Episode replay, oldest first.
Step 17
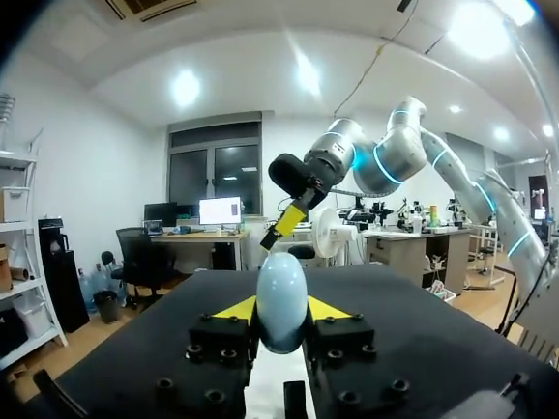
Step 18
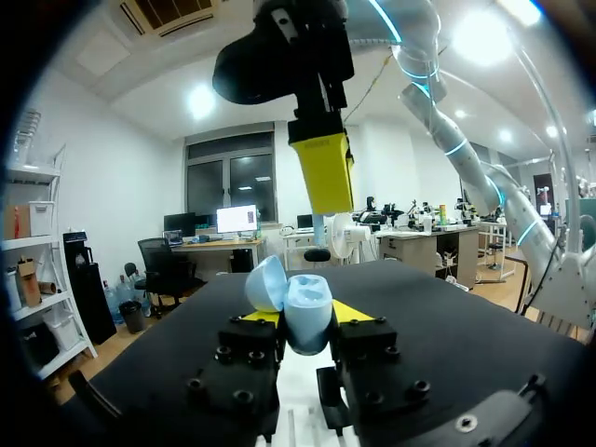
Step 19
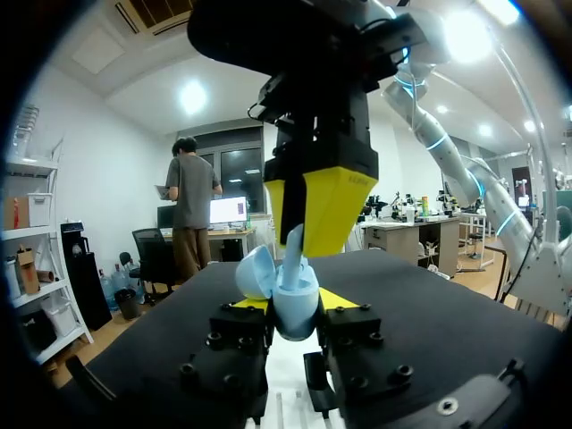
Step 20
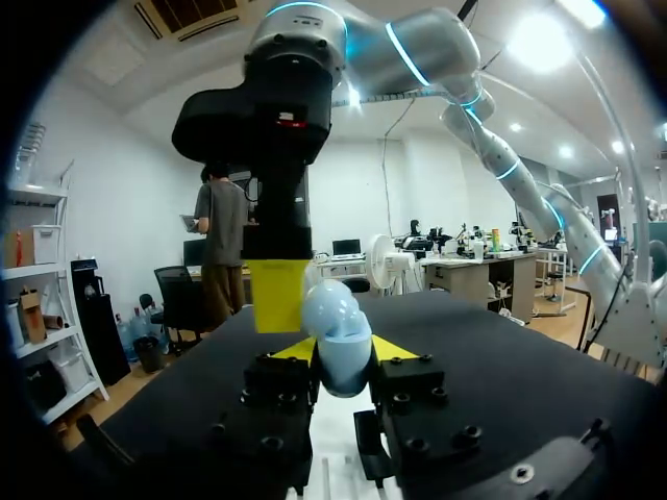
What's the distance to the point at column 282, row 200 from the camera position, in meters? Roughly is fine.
approx. 0.1 m
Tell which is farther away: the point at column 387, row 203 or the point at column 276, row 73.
the point at column 387, row 203
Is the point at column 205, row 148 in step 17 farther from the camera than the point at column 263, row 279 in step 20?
yes
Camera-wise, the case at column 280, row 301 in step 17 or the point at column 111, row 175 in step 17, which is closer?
the case at column 280, row 301 in step 17
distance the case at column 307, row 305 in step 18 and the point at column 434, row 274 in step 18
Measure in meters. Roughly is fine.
approx. 1.9 m
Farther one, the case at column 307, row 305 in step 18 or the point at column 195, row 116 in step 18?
the point at column 195, row 116 in step 18
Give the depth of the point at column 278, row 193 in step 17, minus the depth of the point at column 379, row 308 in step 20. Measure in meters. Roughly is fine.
2.2 m
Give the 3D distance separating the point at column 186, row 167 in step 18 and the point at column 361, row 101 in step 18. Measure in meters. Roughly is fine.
approx. 3.0 m
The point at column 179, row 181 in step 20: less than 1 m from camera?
no
